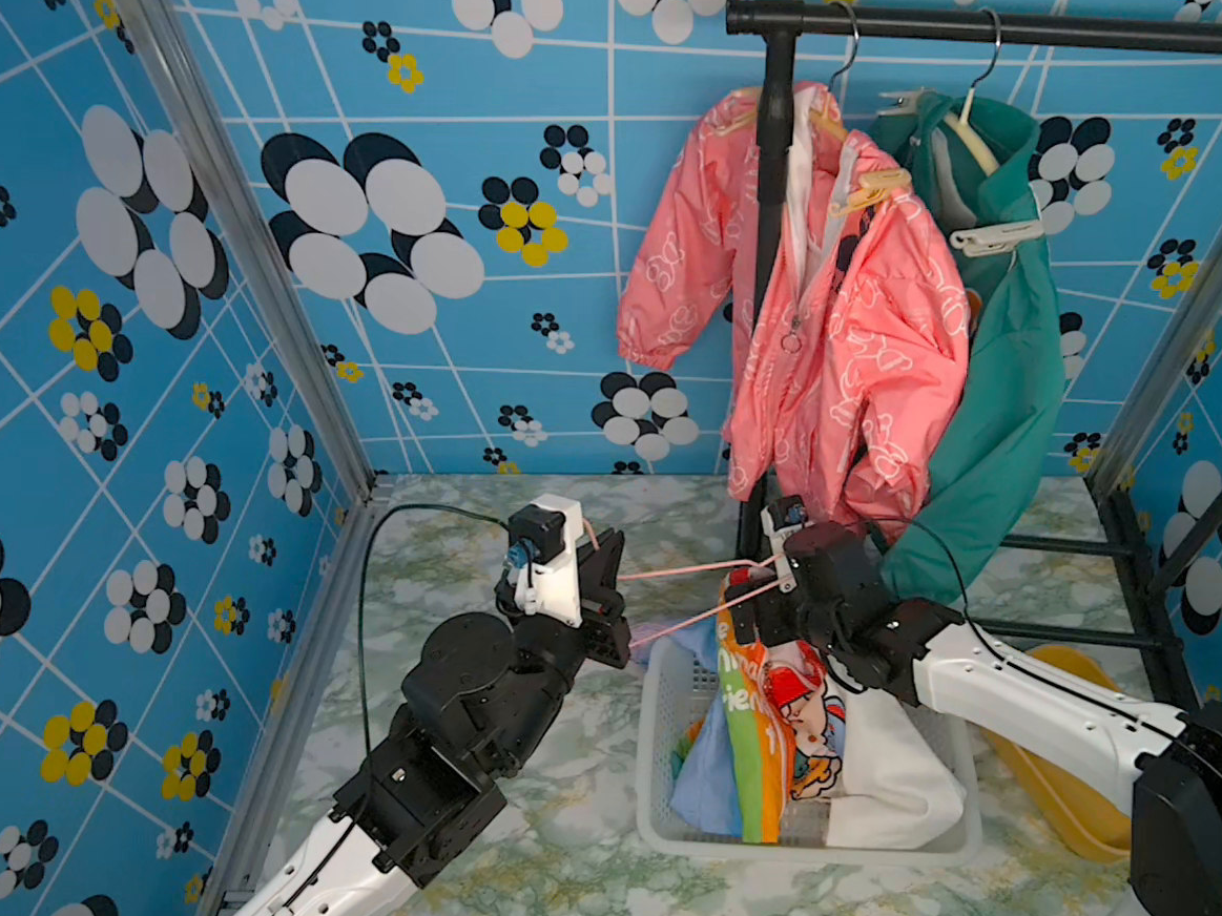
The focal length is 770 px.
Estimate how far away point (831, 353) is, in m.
0.68
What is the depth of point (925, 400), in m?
0.65
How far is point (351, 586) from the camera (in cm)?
112.7
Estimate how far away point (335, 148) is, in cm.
87.9
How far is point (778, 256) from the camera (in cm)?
73.2
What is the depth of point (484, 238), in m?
0.97
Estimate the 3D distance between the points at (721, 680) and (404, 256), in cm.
66.3
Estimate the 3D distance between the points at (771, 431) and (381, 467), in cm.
71.6
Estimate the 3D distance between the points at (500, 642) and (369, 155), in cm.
69.9
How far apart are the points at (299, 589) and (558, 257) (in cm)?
59.7
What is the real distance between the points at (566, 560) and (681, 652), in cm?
40.0
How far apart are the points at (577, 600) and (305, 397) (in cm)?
76.5
